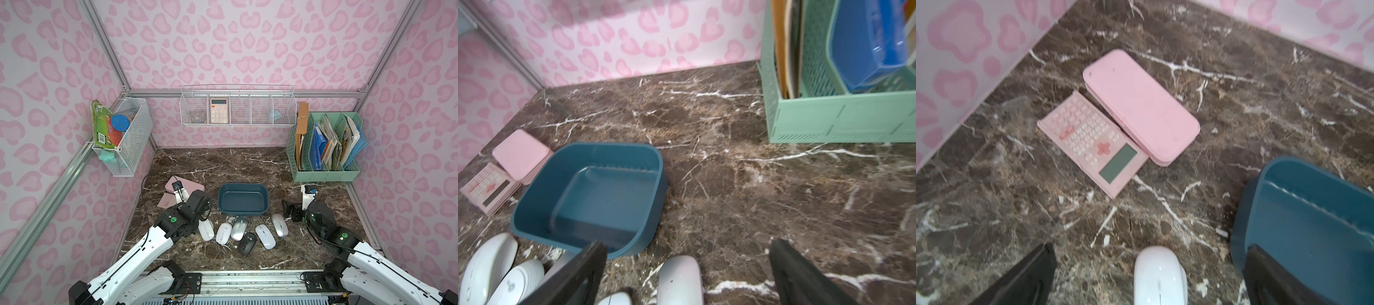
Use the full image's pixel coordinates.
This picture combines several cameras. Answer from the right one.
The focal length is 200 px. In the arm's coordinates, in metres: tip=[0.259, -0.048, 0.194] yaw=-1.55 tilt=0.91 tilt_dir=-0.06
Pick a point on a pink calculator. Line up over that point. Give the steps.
Pink calculator: pixel (1091, 143)
Where the gripper would land: (1133, 245)
Gap right in the picture ~ -0.066 m
Gap up in the picture ~ 0.129 m
Picture right, in the arm's axes = (cos(yaw), sin(yaw)) = (cos(-1.55), sin(-1.55)) = (0.021, -1.000)
Picture up, in the arm's axes = (-sin(yaw), cos(yaw)) = (1.000, 0.021)
Move = gap right * picture right + gap up * picture up = -0.066 * (0.021, -1.000) + 0.129 * (1.000, 0.021) = (0.128, 0.069) m
Target = tip + move = (0.259, -0.048) + (0.128, 0.069) = (0.387, 0.021) m
Distance to move = sqrt(0.128**2 + 0.069**2) = 0.145 m
Lined up already (within 0.02 m)? 0.145 >= 0.02, so no
